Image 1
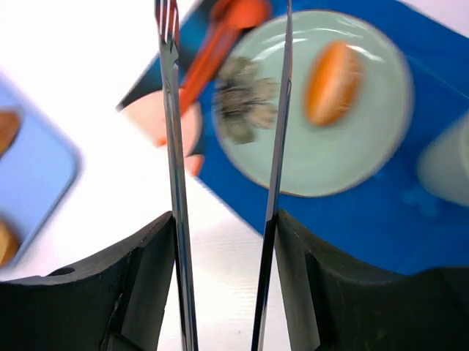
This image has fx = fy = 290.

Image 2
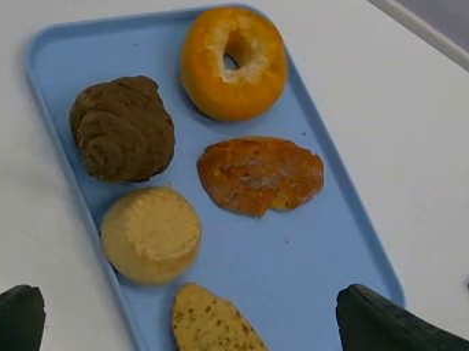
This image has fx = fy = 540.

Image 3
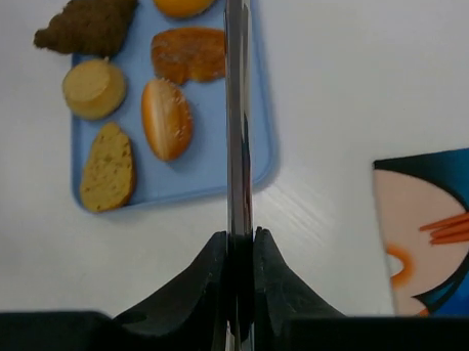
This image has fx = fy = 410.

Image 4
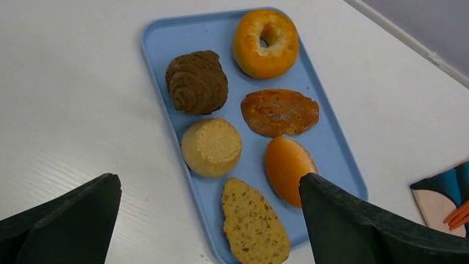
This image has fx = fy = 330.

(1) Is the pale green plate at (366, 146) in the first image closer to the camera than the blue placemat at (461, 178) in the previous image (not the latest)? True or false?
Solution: True.
